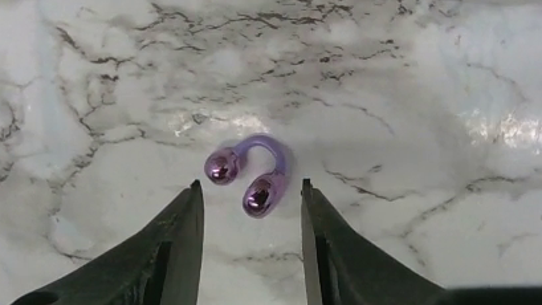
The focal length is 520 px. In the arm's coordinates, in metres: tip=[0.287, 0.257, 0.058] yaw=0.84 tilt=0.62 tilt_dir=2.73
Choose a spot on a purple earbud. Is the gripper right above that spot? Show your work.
Purple earbud: at (223, 163)
Where the gripper would land: (281, 153)
Gap right in the picture ≈ -0.020 m
Gap up in the picture ≈ -0.003 m
Picture right, in the arm's axes = (cos(yaw), sin(yaw)) = (cos(0.84), sin(0.84)) = (0.667, 0.745)
Picture up, in the arm's axes = (-sin(yaw), cos(yaw)) = (-0.745, 0.667)
Move = gap right * picture right + gap up * picture up = -0.020 * (0.667, 0.745) + (-0.003) * (-0.745, 0.667) = (-0.011, -0.017) m
Target = tip + move = (0.287, 0.257) + (-0.011, -0.017) = (0.276, 0.240) m
Distance to move = sqrt((-0.011)^2 + (-0.017)^2) = 0.02025 m
Lined up (within 0.02 m)? 0.02025 >= 0.02, so no
